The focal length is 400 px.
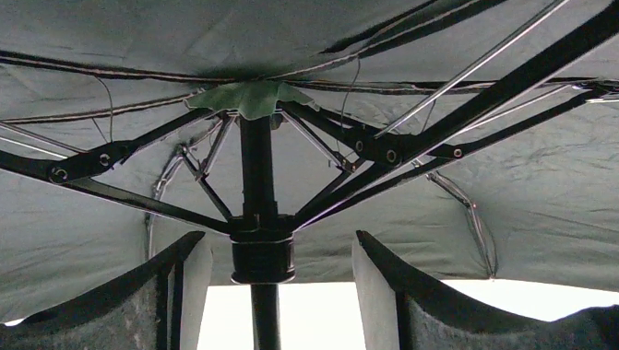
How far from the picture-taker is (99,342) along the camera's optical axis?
6.3 cm

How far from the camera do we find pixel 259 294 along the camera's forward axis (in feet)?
0.478

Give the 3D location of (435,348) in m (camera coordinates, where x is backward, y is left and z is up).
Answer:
(-0.059, -0.019, -0.026)

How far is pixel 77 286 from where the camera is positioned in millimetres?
363

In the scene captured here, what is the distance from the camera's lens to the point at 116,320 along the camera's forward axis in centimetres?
7.0

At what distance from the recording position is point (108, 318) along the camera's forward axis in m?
0.069

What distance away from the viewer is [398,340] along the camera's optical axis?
8.0 centimetres

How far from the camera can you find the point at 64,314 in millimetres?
72

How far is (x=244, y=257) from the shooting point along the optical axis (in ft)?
0.464

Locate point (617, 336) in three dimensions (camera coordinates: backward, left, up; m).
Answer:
(-0.032, -0.024, -0.013)

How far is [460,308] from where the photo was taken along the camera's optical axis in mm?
75
